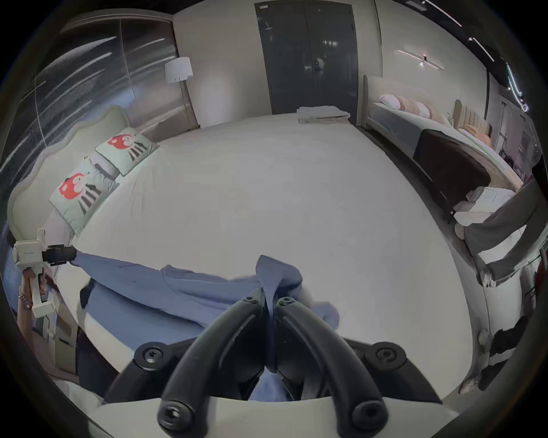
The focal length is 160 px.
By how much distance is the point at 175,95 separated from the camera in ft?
5.54

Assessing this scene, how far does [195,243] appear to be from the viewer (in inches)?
12.38

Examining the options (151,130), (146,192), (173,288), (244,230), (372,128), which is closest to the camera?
(173,288)

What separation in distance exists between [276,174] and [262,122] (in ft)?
2.25

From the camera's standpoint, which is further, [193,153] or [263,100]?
[263,100]

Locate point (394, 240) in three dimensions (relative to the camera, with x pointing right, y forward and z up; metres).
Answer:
(0.238, 0.263, -0.041)

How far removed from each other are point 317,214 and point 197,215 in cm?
28.3

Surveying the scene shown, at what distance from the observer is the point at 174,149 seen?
0.86 metres

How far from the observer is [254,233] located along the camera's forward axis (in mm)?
317

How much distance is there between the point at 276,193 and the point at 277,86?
255.8 centimetres

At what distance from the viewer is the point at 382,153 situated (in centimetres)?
49.8

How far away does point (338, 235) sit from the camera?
289mm

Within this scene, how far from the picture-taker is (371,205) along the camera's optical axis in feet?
1.08

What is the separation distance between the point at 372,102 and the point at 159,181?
2.83 metres

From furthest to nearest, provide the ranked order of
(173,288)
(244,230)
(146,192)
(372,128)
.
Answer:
1. (372,128)
2. (146,192)
3. (244,230)
4. (173,288)

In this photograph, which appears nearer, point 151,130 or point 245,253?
point 245,253

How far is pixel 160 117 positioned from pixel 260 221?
235.1cm

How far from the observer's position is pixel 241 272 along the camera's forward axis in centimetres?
26.3

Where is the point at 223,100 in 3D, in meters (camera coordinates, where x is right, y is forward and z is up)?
(-0.837, 2.118, 1.972)

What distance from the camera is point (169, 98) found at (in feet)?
5.20

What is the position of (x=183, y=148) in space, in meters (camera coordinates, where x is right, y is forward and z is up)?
(-0.534, 0.801, 0.417)

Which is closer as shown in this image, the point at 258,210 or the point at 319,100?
the point at 258,210

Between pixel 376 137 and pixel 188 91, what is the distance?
3117mm
